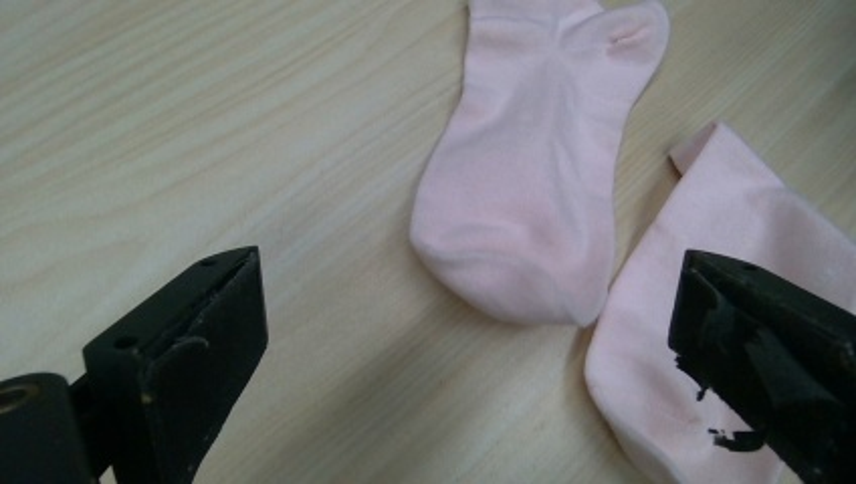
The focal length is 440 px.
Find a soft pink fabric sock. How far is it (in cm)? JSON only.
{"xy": [511, 236], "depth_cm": 17.3}
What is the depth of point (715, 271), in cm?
8.1
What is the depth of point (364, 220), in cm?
16.7
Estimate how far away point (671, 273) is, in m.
0.174
